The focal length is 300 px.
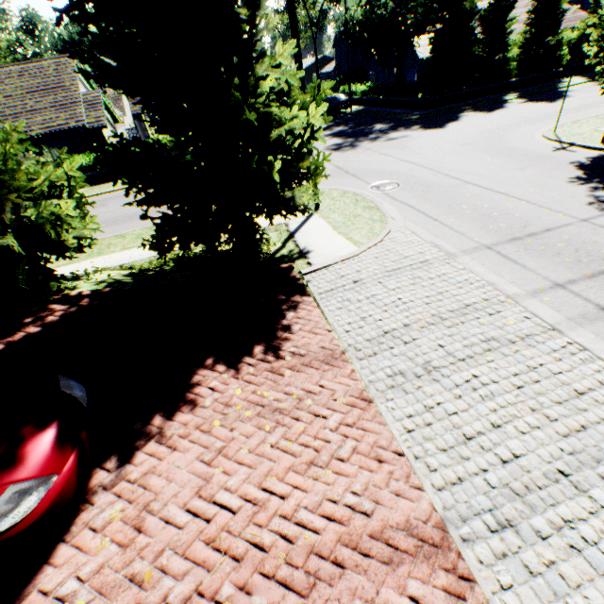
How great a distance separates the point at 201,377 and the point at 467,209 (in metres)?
8.69

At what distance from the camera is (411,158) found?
14.3m

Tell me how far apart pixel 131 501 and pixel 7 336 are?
4658mm

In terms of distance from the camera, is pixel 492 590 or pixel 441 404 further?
pixel 441 404

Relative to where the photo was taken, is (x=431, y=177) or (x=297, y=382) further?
(x=431, y=177)

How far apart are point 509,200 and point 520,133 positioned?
350 inches

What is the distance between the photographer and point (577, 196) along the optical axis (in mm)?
8570

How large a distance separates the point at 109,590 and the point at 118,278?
6.53 metres

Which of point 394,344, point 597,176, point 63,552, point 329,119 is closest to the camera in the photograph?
point 63,552

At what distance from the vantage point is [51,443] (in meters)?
3.10

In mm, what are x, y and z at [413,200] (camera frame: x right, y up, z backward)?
(3778, 3428, -10203)

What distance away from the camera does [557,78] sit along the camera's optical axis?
26062 mm

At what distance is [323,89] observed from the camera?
20.9ft

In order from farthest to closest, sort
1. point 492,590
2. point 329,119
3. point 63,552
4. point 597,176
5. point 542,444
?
point 597,176 → point 329,119 → point 542,444 → point 63,552 → point 492,590

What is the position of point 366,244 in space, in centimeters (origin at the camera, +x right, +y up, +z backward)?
(173, 153, -807)

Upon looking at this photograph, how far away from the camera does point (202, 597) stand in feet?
8.97

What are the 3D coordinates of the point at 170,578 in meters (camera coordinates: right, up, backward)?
(-1.24, -2.60, -2.85)

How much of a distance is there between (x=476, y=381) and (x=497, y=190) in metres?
8.19

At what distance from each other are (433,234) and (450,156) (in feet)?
25.8

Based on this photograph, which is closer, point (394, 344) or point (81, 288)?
point (394, 344)

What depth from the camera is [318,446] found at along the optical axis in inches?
153

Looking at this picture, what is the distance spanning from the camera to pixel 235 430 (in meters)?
4.09

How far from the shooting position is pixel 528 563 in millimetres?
2838
